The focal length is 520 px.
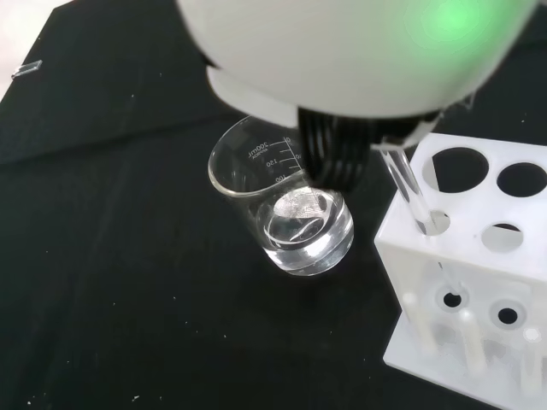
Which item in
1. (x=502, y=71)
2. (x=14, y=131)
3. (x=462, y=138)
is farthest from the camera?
(x=14, y=131)

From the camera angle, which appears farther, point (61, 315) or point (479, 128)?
point (61, 315)

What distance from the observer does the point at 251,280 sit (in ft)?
1.223

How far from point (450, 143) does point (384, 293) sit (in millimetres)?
109

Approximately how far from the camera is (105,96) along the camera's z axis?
60.0 cm

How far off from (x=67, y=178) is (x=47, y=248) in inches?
3.34

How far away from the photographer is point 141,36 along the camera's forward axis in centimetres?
65.5

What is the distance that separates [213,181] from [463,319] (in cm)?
15.3

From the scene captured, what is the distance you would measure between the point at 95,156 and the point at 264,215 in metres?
0.283

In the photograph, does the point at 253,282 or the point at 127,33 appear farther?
the point at 127,33

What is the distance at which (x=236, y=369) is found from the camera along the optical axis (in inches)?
13.25

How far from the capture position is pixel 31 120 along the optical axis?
62.8 cm

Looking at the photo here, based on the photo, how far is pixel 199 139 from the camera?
49.1 centimetres

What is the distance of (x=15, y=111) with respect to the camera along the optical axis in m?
0.659

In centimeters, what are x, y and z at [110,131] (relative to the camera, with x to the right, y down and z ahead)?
(-17.4, -7.8, 55.2)

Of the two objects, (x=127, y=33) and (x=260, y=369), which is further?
(x=127, y=33)

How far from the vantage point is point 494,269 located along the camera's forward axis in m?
0.223

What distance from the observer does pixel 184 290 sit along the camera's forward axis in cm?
39.0

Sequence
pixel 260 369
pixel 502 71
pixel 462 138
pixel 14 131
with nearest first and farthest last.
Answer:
pixel 462 138 → pixel 260 369 → pixel 502 71 → pixel 14 131

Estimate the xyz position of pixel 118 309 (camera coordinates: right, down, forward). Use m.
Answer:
(-0.121, 0.080, 0.402)

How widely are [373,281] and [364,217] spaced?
0.170 ft

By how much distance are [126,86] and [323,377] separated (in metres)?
0.421

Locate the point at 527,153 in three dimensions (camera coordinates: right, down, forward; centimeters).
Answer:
(11.9, -2.5, 25.0)
